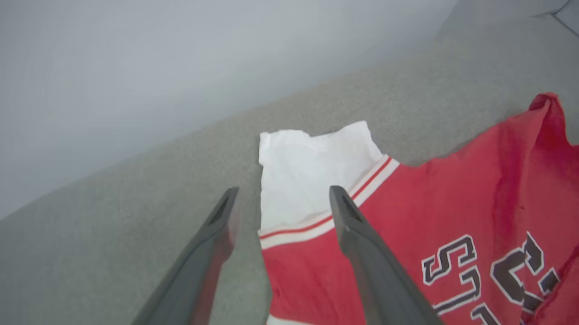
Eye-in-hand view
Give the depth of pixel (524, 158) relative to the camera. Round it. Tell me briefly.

From where the picture was taken, pixel (524, 158) is about 25 centimeters away.

